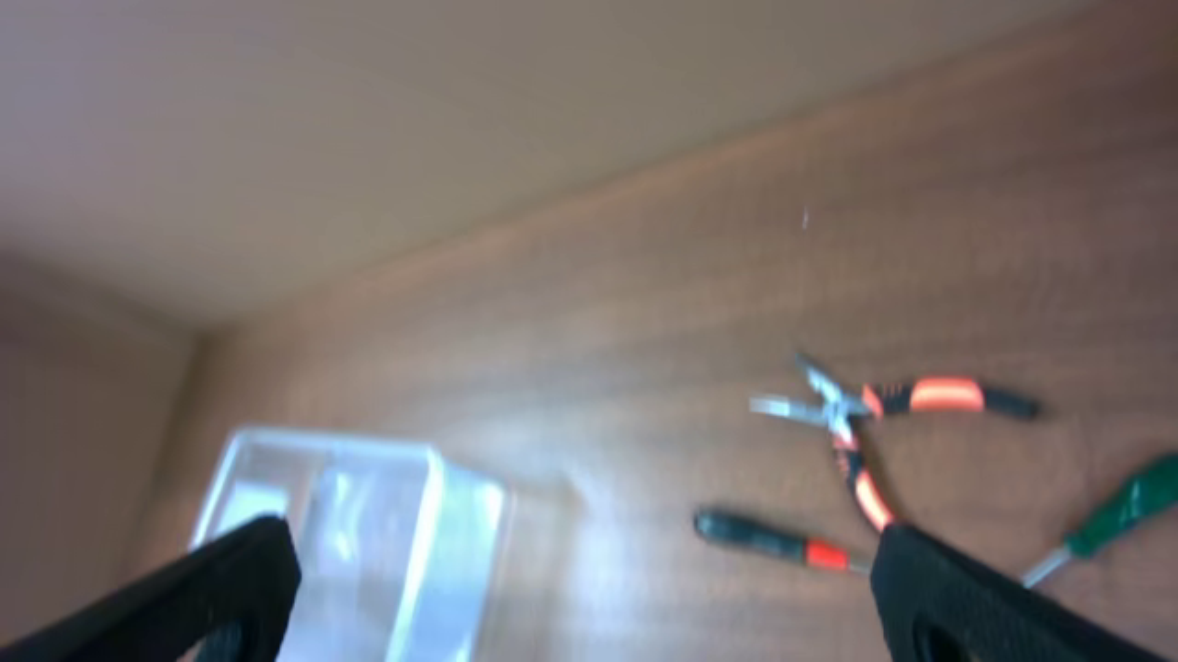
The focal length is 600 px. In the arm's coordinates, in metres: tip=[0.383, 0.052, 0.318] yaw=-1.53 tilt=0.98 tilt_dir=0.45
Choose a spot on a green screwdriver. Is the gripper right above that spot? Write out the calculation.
Green screwdriver: at (1147, 495)
Going straight down, the gripper lands at: (866, 595)
Gap right in the image ≈ 0.141 m
Gap up in the image ≈ 0.046 m
Image right, in the arm's axes = (cos(yaw), sin(yaw)) = (cos(-1.53), sin(-1.53)) = (0.041, -0.999)
Image up, in the arm's axes = (-sin(yaw), cos(yaw)) = (0.999, 0.041)
Move = gap right × image right + gap up × image up = 0.141 × (0.041, -0.999) + 0.046 × (0.999, 0.041) = (0.052, -0.139) m
Goal = tip + move = (0.383, 0.052) + (0.052, -0.139) = (0.435, -0.087) m
Length of the move = √(0.052² + (-0.139)²) = 0.148 m
Lined up (within 0.02 m)? 0.148 ≥ 0.02, so no
